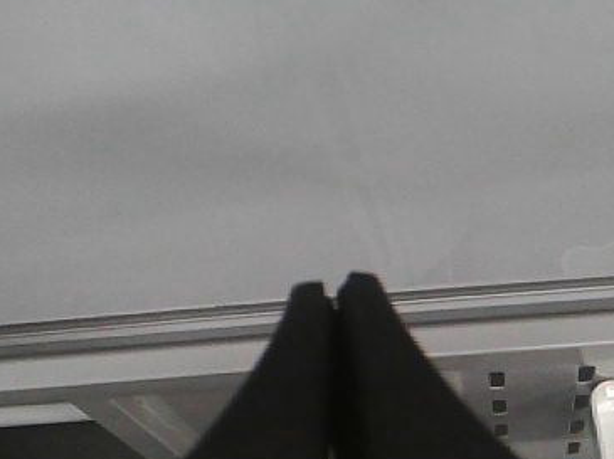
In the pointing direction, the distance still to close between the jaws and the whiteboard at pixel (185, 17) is 0.109 meters.
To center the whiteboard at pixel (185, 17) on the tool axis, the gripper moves 0.039 meters to the left and 0.020 meters up.
